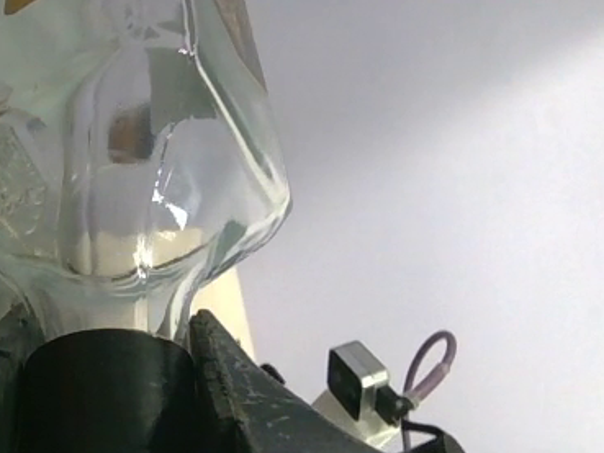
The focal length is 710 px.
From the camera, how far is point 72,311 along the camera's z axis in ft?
0.369

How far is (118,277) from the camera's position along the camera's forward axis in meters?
0.115

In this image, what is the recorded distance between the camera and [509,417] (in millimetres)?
1048

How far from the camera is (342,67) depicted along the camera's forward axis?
39.82 inches

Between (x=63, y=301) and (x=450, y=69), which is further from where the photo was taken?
(x=450, y=69)

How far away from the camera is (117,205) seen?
11.8cm

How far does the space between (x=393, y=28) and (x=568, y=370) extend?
1.728 ft

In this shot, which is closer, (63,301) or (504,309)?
(63,301)

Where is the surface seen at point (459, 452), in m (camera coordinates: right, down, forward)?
(0.110, 0.165, 0.548)

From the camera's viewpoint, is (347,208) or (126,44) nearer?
(126,44)

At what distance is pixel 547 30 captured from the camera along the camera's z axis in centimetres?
103.9

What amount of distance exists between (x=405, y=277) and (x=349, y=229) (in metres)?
0.099

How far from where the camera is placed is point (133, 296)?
0.115m

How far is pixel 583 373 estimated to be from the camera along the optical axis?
3.490 ft

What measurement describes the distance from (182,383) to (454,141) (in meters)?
0.962

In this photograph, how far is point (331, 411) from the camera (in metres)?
0.532

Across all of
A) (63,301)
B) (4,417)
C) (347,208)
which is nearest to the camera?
(4,417)

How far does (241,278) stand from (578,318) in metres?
0.461

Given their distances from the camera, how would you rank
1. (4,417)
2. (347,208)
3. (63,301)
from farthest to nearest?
1. (347,208)
2. (63,301)
3. (4,417)

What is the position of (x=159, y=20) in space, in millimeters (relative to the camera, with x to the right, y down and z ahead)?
(-26, -38, 127)

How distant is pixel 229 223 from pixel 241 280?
2.870ft

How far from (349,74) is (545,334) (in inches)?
17.53

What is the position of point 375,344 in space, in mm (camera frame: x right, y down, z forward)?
(95, 162, 1013)
